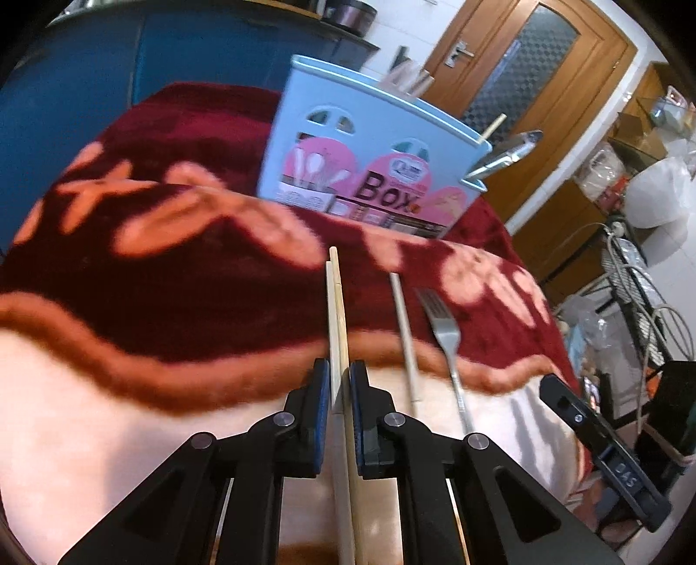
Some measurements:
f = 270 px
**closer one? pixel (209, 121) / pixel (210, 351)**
pixel (210, 351)

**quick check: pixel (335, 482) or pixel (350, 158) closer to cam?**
pixel (335, 482)

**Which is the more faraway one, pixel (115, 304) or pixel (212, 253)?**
pixel (212, 253)

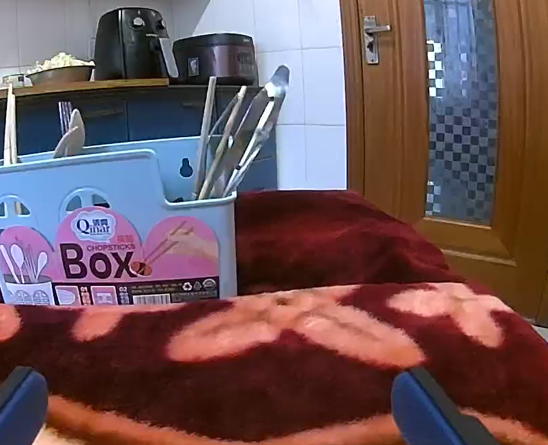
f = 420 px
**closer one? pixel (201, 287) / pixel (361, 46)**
pixel (201, 287)

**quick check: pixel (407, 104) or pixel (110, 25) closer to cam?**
pixel (110, 25)

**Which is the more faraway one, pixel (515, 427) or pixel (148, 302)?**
pixel (148, 302)

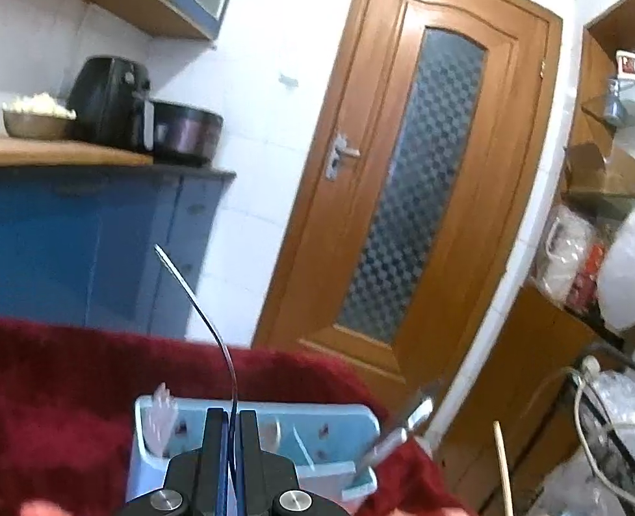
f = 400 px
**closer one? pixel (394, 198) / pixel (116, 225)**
pixel (116, 225)

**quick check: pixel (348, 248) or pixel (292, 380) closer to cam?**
pixel (292, 380)

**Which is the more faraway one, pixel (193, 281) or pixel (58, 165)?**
pixel (193, 281)

